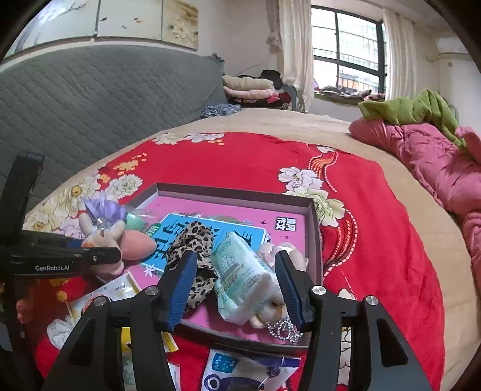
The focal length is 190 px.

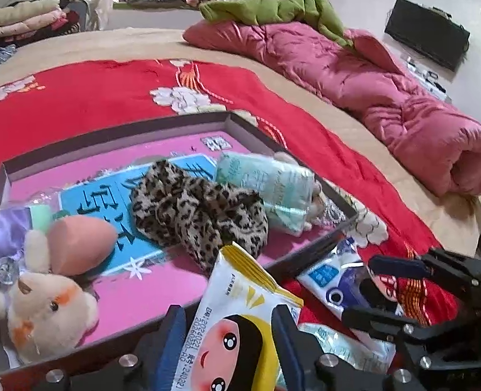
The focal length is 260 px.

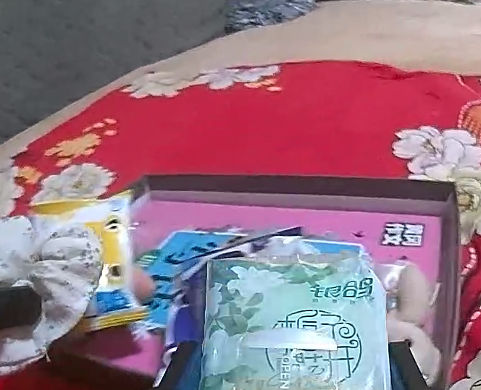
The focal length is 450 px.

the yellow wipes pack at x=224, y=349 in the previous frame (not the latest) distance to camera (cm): 10
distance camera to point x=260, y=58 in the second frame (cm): 92
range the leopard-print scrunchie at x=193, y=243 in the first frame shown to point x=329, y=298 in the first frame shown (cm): 15
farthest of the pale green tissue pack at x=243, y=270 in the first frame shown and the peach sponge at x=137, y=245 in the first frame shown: peach sponge
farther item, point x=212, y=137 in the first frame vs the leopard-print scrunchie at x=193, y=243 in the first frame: point x=212, y=137 in the first frame
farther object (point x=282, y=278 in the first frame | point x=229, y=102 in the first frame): point x=229, y=102 in the first frame
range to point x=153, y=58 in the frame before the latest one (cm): 67
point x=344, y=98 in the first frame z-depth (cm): 204
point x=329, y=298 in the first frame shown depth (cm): 7
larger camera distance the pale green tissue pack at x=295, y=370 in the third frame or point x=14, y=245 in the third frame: point x=14, y=245 in the third frame
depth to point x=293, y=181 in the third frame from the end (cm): 39
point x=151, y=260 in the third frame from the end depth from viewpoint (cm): 22
